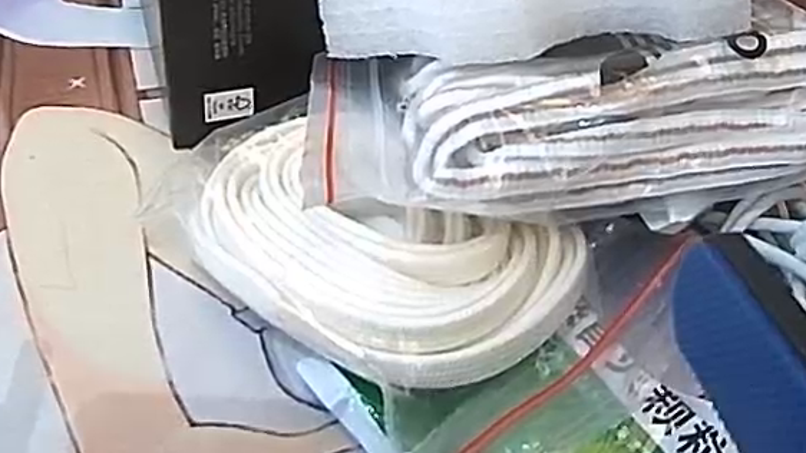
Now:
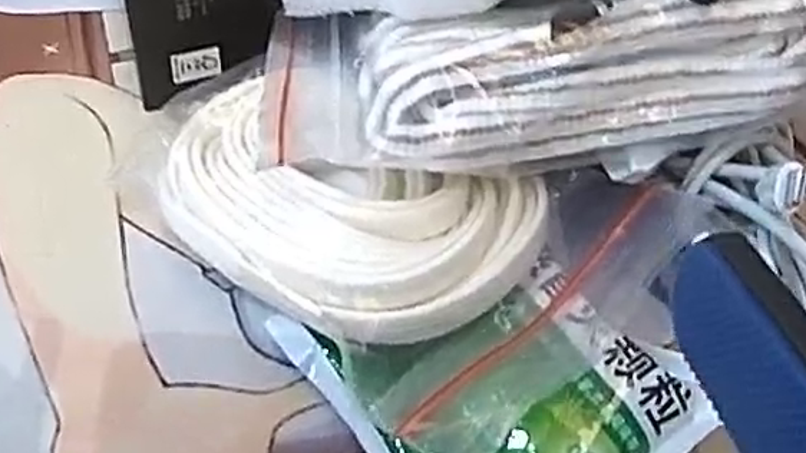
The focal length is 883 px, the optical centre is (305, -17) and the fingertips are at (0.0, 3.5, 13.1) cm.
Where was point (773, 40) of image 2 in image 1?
out of view
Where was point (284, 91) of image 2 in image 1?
[328, 131]
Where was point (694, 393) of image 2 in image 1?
[728, 440]
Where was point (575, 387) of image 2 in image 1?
[614, 435]
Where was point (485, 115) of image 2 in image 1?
[533, 161]
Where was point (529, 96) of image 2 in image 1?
[576, 144]
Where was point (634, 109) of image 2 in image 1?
[676, 160]
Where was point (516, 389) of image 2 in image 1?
[554, 436]
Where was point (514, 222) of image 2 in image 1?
[553, 270]
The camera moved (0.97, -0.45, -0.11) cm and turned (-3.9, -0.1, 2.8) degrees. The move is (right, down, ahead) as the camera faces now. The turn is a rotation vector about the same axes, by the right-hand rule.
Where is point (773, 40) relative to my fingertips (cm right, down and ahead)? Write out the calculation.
In image 1: out of view, so can't triangulate
Depth ≈ 15.6 cm
Right of the camera ≈ 9.2 cm
Down from the camera ≈ 1.1 cm
From the fingertips = (right, down, depth) − fingertips = (9.2, 1.1, 15.6) − (0.0, 3.5, 13.1) = (9.2, -2.4, 2.5) cm
Would the fingertips close on that exact spot? no
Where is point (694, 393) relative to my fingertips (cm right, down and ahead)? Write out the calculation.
In image 1: (728, 440)
Lens distortion: too large to triangulate
Depth ≈ 13.5 cm
Right of the camera ≈ 7.0 cm
Down from the camera ≈ 7.4 cm
From the fingertips = (right, down, depth) − fingertips = (7.0, 7.4, 13.5) − (0.0, 3.5, 13.1) = (7.0, 3.9, 0.4) cm
Would the fingertips close on that exact spot? no
